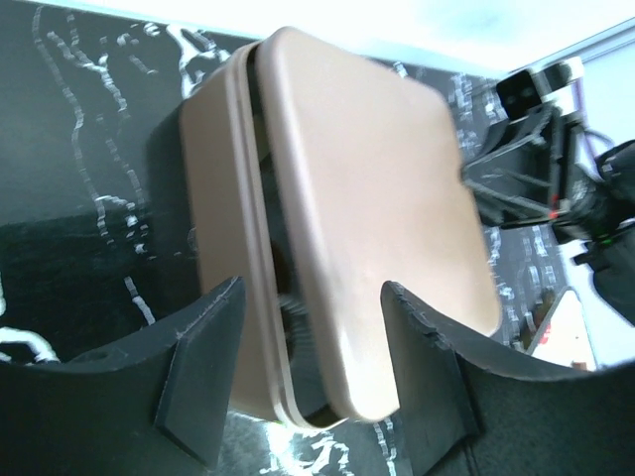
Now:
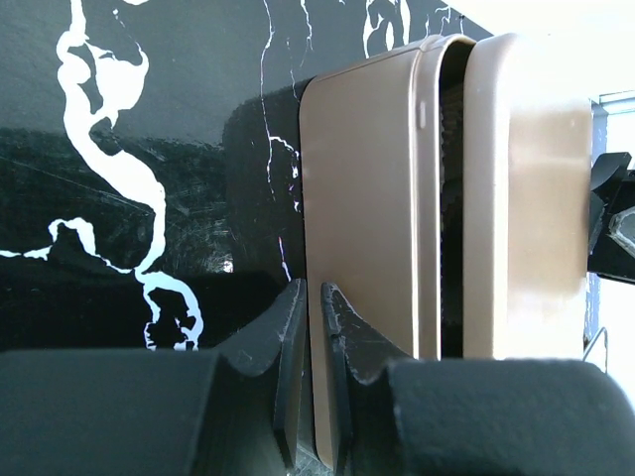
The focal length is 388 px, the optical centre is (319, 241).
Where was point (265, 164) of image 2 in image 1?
[95, 221]
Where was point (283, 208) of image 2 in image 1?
[125, 253]
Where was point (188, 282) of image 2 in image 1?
[36, 330]
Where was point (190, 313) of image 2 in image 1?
[40, 357]
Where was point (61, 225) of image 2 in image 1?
out of view
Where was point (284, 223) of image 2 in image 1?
[130, 264]
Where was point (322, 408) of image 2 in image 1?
hidden
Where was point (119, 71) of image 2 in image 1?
out of view
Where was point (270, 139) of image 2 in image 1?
[97, 200]
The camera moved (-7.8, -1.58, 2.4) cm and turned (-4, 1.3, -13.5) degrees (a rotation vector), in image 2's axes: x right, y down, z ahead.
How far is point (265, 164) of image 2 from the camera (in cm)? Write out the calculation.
In image 1: (95, 221)
Lens distortion: small
With the camera's turn undone = (95, 221) rotated by (4, -1.3, 13.5) degrees = (95, 139)
Shift in x = 95 - 265 = -170 px
Pixels from centre = 95 - 319 = -224 px
Depth = (focal length · move right - pixels from centre · move ahead) / shift = (388 · (-7.8) - (-224) · 2.4) / (-170) = (-3026.4 - (-537.6)) / (-170) = -2488.8 / (-170) = 14.6 cm
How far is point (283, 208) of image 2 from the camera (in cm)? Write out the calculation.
In image 1: (125, 253)
Lens distortion: small
With the camera's turn undone = (125, 253) rotated by (4, -1.3, 13.5) degrees = (119, 179)
Shift in x = 119 - 283 = -164 px
Pixels from centre = 119 - 319 = -200 px
Depth = (focal length · move right - pixels from centre · move ahead) / shift = (388 · (-7.8) - (-200) · 2.4) / (-164) = (-3026.4 - (-480)) / (-164) = -2546.4 / (-164) = 15.5 cm
